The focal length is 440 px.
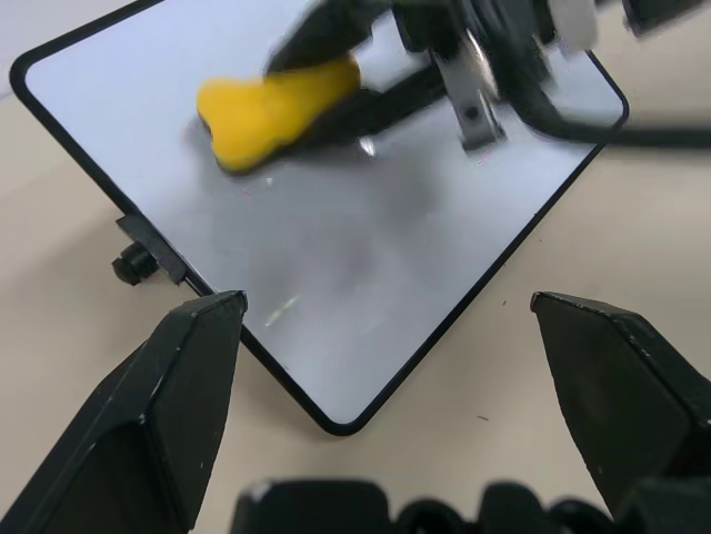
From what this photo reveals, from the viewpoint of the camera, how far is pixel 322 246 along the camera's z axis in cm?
19.3

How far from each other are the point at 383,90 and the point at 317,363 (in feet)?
0.365

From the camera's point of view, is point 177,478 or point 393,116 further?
point 393,116

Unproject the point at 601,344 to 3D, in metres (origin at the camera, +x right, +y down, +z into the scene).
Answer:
(0.044, 0.014, 0.078)

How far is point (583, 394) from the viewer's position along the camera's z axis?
8.3 centimetres

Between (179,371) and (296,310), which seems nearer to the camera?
(179,371)

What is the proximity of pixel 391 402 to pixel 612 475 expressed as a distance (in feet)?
0.478

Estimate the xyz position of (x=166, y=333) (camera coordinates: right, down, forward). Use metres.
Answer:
(-0.031, 0.011, 0.072)

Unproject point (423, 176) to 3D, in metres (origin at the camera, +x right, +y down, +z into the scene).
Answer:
(0.034, -0.046, 0.218)

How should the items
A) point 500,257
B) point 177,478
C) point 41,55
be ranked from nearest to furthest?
point 177,478
point 41,55
point 500,257

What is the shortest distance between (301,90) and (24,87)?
102 millimetres

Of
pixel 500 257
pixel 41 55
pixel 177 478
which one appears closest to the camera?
pixel 177 478

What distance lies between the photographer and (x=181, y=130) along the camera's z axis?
18.0 cm

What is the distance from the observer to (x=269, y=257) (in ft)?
0.601

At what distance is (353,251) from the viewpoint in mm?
198

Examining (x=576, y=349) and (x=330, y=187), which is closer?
(x=576, y=349)

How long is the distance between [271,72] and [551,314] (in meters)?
0.144

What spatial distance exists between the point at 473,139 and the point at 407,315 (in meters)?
0.085

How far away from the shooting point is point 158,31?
0.603 ft

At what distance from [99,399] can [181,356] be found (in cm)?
1.2

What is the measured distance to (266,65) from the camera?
0.183 m

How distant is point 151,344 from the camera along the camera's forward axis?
70 millimetres

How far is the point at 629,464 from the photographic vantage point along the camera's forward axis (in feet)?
0.228
